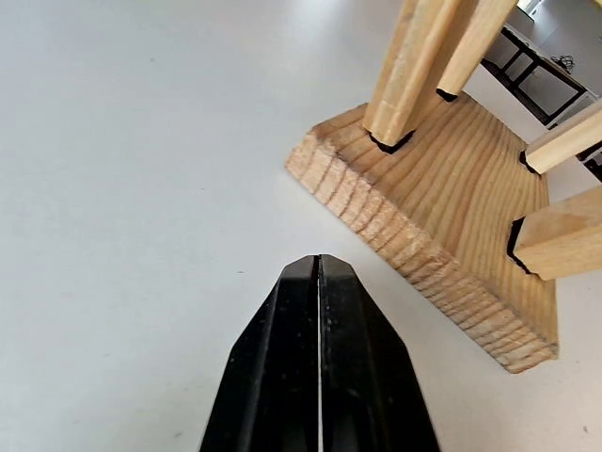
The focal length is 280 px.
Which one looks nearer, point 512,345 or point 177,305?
point 177,305

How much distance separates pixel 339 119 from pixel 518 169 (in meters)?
0.183

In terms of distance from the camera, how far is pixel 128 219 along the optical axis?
0.106m

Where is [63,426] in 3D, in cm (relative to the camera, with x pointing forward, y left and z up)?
(7.3, 6.4, -4.7)

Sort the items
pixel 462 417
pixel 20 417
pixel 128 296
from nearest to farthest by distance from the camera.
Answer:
1. pixel 20 417
2. pixel 128 296
3. pixel 462 417

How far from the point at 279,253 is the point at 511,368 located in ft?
0.427

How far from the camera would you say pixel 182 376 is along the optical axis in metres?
0.089

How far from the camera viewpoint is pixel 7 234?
89 mm

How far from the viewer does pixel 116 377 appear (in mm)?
83

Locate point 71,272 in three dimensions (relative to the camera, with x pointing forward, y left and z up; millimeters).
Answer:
(91, 76, -9)

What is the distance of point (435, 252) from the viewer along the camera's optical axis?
0.445ft

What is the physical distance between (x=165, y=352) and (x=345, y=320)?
0.202 ft

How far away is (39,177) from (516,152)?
338 mm

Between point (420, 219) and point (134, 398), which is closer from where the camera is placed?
point (134, 398)

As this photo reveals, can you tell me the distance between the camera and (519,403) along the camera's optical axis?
0.445 ft

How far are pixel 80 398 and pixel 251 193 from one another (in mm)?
94

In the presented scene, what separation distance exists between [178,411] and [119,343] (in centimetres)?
2.7

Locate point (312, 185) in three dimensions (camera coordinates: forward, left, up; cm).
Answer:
(14.8, -0.1, 3.0)

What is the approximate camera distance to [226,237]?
118mm

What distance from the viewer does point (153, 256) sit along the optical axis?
0.339ft

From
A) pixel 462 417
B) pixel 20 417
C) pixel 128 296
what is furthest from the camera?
pixel 462 417

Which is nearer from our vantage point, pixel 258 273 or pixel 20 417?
pixel 20 417

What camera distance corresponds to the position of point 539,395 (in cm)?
14.3
